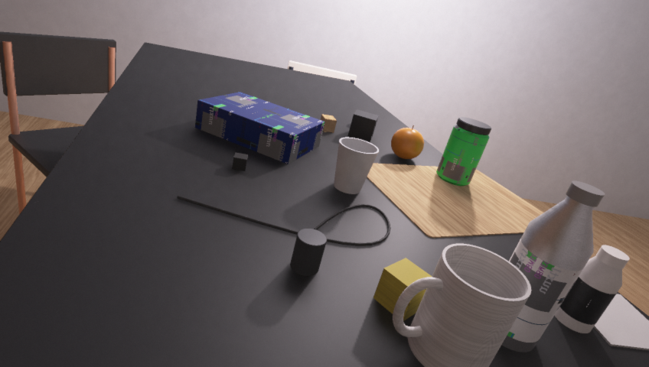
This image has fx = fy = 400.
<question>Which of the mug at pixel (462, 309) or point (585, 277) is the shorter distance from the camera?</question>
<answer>The mug at pixel (462, 309), it seems.</answer>
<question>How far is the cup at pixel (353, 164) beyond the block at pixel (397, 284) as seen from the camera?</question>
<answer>About 237 mm.</answer>
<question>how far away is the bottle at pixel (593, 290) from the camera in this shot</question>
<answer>Roughly 481 mm from the viewpoint.</answer>
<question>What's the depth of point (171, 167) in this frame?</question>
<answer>643 mm from the camera.</answer>
